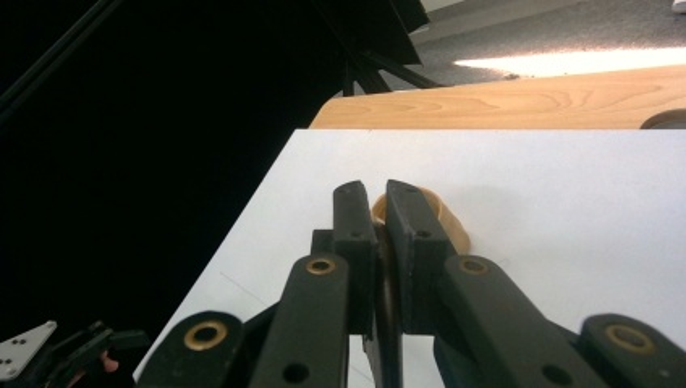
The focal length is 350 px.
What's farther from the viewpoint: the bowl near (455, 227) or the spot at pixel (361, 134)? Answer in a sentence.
When the bowl near (455, 227) and the spot at pixel (361, 134) are compared by camera distance, the farther is the spot at pixel (361, 134).
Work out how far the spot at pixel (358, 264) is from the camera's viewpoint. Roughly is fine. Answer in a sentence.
Along the camera's viewing axis, the spot at pixel (358, 264) is 0.08 metres out.
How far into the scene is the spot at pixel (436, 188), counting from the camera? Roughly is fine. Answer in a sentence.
From the viewpoint of this photo, the spot at pixel (436, 188) is 0.41 metres away.
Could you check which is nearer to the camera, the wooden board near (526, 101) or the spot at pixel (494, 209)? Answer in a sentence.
Comparing how far the wooden board near (526, 101) and the spot at pixel (494, 209) are from the camera, the nearer is the spot at pixel (494, 209).
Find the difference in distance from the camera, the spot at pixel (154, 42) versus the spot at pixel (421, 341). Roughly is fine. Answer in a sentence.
The spot at pixel (154, 42) is more remote from the camera than the spot at pixel (421, 341) by 0.75 metres.
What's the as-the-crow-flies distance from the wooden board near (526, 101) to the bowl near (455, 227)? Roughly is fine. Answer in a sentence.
The wooden board near (526, 101) and the bowl near (455, 227) are 0.22 metres apart.
